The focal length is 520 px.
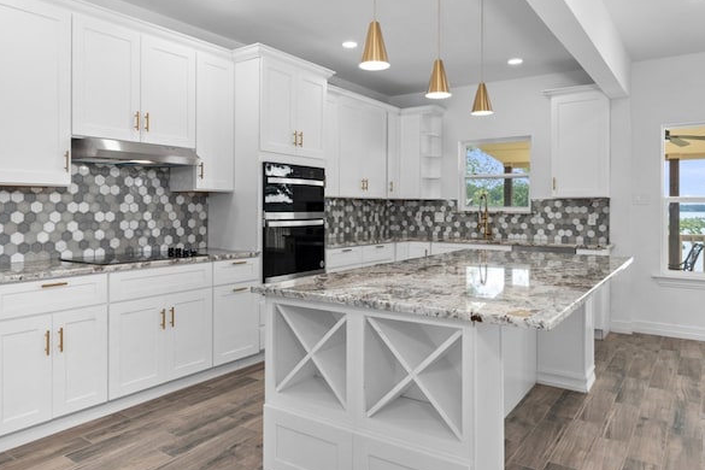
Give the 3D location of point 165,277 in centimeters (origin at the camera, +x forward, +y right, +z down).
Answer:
(336, -122, 28)

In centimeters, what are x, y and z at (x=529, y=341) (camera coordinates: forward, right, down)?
(340, 117, 70)

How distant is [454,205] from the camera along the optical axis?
247 inches

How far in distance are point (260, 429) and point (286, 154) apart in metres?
2.21

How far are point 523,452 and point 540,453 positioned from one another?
0.08 meters

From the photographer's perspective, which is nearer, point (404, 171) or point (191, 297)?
point (191, 297)

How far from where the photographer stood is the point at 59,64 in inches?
118

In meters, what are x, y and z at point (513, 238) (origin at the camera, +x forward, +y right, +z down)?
(5.88, 1.84, 0.03)

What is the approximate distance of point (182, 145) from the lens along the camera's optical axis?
12.3 ft

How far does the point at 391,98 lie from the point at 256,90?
3.05 metres

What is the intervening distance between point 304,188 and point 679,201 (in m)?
3.71

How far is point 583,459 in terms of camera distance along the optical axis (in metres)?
2.55

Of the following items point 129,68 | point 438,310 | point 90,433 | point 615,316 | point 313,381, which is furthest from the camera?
point 615,316

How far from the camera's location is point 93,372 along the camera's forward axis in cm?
297

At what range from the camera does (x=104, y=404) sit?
3.06m

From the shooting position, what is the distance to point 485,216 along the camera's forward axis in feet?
19.7

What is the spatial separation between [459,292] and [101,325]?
214 cm

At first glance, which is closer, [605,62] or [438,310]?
[438,310]

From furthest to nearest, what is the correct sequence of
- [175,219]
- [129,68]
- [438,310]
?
[175,219] → [129,68] → [438,310]

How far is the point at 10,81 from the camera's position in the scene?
9.20 ft

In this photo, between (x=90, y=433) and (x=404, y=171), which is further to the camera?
(x=404, y=171)

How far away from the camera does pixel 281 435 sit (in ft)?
7.04

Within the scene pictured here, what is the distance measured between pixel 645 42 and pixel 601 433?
3490 mm
